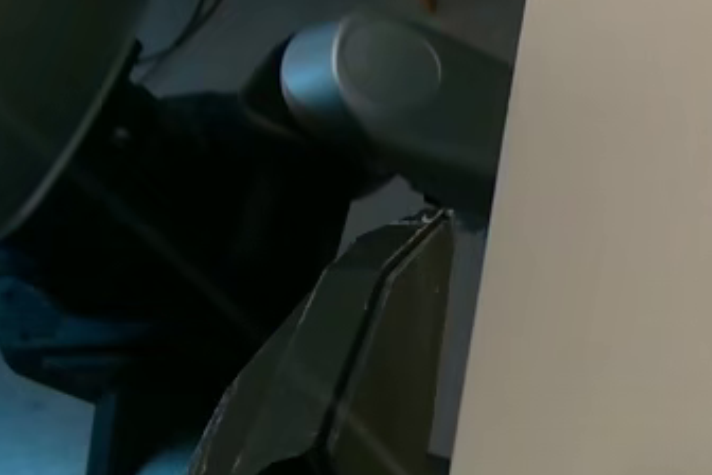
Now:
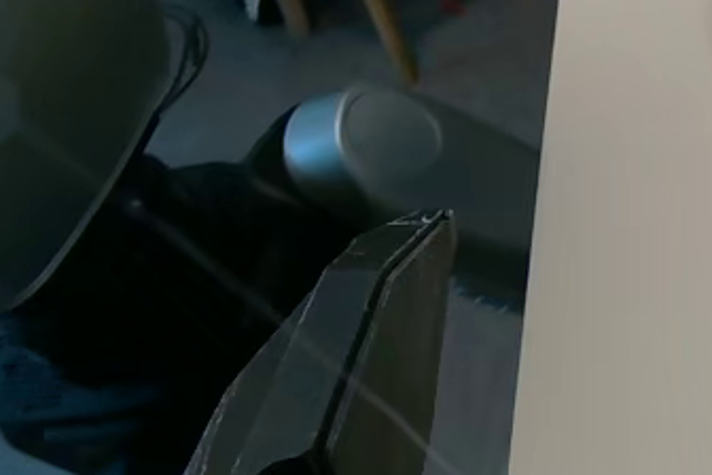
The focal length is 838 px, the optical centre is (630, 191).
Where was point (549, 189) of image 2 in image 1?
[520, 122]
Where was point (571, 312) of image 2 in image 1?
[534, 249]
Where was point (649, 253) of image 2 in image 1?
[618, 189]
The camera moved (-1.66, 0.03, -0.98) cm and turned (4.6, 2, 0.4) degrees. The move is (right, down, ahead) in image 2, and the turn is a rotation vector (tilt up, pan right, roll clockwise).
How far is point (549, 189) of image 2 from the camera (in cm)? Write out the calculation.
Match in image 1: (520, 122)
Lens distortion: small
Corrected for the turn = (520, 122) rotated by (-4.6, -2, -0.4) degrees = (490, 190)
Disparity in x = 490 - 549 = -59 px
Pixels from centre = 490 - 630 = -140 px
Depth = (focal length * move right - pixels from centre * move ahead) / disparity = (838 * (-1.66) - (-140) * (-0.98)) / (-59) = (-1391.08 - 137.2) / (-59) = -1528.28 / (-59) = 25.9 cm
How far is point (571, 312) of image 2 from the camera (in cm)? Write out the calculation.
Match in image 1: (534, 249)
Lens distortion: small
Corrected for the turn = (534, 249) rotated by (-4.6, -2, -0.4) degrees = (504, 318)
Disparity in x = 504 - 571 = -67 px
Pixels from centre = 504 - 630 = -126 px
Depth = (focal length * move right - pixels from centre * move ahead) / disparity = (838 * (-1.66) - (-126) * (-0.98)) / (-67) = (-1391.08 - 123.48) / (-67) = -1514.56 / (-67) = 22.6 cm
